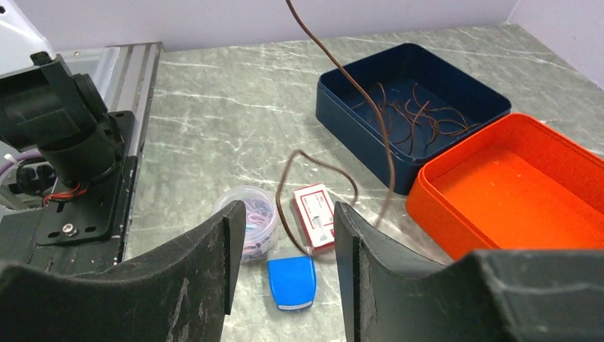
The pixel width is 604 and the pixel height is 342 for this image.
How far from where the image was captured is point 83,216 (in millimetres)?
342

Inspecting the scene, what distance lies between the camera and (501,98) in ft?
1.33

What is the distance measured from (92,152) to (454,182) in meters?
0.41

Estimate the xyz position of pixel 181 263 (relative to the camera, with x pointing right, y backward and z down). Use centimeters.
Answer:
(-2.9, -7.8, 2.2)

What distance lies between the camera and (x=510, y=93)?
510 millimetres

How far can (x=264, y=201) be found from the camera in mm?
304

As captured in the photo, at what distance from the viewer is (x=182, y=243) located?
0.304 feet

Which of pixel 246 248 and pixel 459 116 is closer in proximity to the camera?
pixel 246 248

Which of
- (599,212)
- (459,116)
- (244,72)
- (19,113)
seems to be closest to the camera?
(19,113)

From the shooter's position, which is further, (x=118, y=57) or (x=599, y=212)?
(x=118, y=57)

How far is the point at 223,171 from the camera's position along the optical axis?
1.303ft

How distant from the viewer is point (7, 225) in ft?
1.11

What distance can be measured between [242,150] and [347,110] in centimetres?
14.2

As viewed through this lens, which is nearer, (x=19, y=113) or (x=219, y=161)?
(x=19, y=113)

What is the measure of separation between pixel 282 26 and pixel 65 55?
37.9 centimetres

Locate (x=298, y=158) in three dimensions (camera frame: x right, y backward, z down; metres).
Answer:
(-0.005, -0.412, -0.015)

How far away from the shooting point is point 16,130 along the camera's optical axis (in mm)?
272

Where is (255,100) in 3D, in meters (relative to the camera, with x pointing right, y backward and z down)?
(-0.070, -0.486, -0.105)

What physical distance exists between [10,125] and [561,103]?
682 millimetres

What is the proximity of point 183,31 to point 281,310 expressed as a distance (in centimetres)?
50.3

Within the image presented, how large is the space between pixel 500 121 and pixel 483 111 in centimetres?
6.0

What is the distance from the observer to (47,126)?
28.4 cm

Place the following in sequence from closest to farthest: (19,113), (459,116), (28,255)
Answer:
(19,113) < (28,255) < (459,116)
